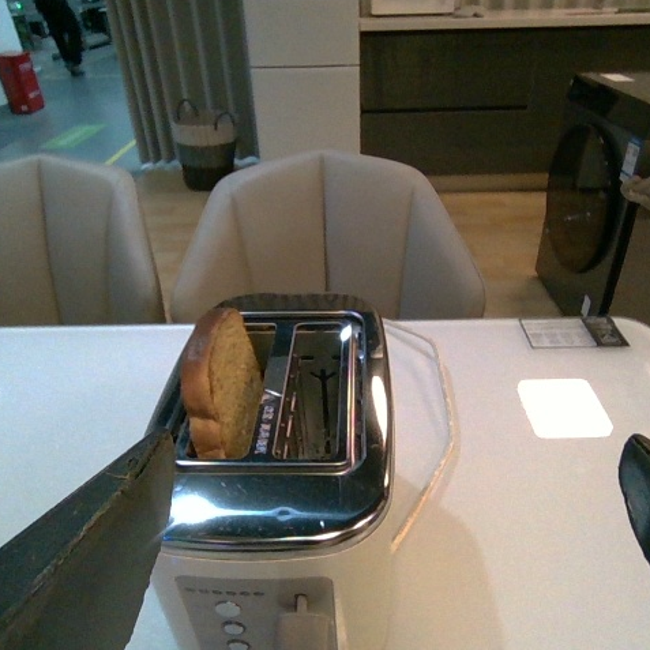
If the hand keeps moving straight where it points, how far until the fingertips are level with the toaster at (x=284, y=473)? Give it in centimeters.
13.8cm
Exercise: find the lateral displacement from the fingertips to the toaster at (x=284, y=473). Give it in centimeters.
Left by 4.5cm
